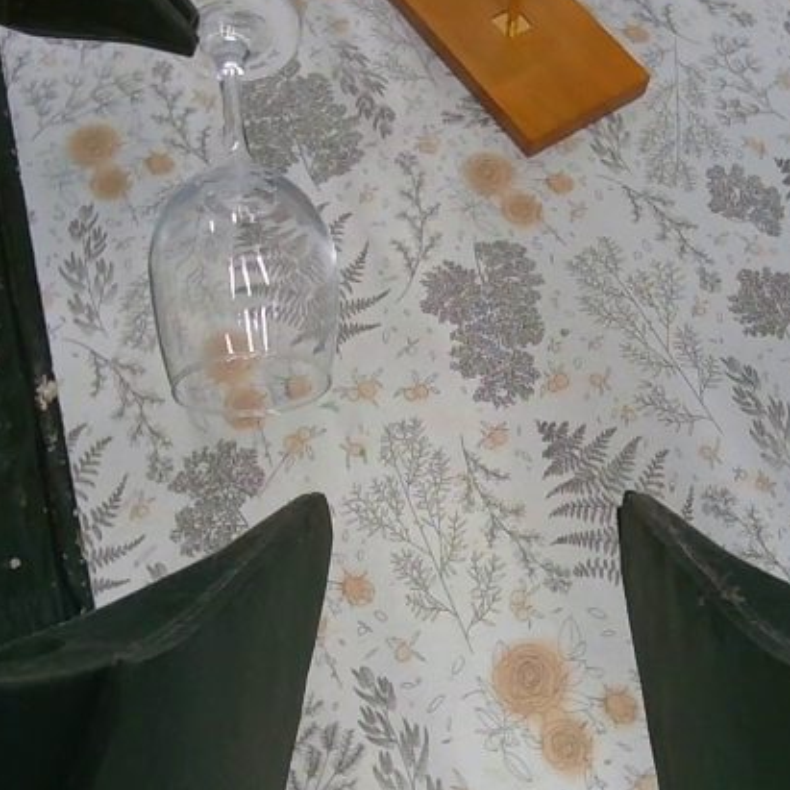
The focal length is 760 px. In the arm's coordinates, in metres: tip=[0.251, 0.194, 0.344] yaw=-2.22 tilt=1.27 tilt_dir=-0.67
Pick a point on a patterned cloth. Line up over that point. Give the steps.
Patterned cloth: pixel (610, 314)
Spot straight below the gripper: (449, 661)
Error right in the picture ≈ 0.111 m
Error up in the picture ≈ 0.236 m
Picture right, in the arm's axes = (cos(yaw), sin(yaw)) = (cos(-2.22), sin(-2.22)) = (-0.605, -0.797)
Picture up, in the arm's axes = (-sin(yaw), cos(yaw)) = (0.797, -0.605)
Move = error right · picture right + error up · picture up = 0.111 · (-0.605, -0.797) + 0.236 · (0.797, -0.605) = (0.121, -0.231) m
Target = tip + move = (0.251, 0.194) + (0.121, -0.231) = (0.372, -0.037) m
Length of the move = √(0.121² + (-0.231)²) = 0.261 m
Lined up before the move (within 0.02 m)? 0.261 ≥ 0.02, so no
